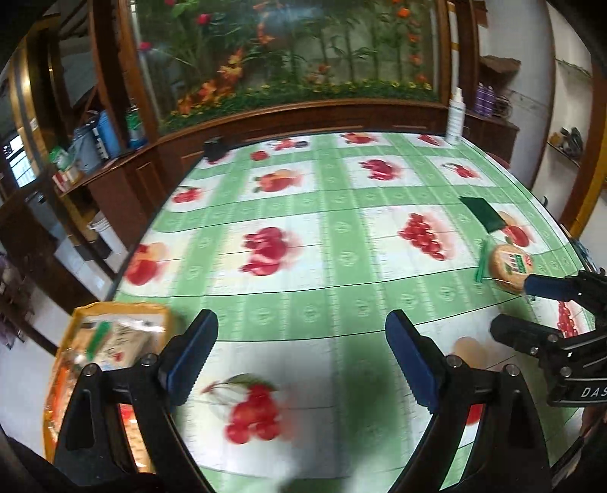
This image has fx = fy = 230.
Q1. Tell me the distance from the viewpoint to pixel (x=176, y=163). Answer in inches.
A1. 47.2

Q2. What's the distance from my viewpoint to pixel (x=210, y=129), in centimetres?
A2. 109.0

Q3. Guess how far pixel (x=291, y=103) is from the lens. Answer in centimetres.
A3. 106.6

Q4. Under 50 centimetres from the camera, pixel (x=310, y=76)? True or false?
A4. False.

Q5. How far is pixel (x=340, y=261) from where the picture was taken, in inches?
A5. 10.8

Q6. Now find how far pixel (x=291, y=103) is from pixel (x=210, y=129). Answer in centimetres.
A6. 46.2

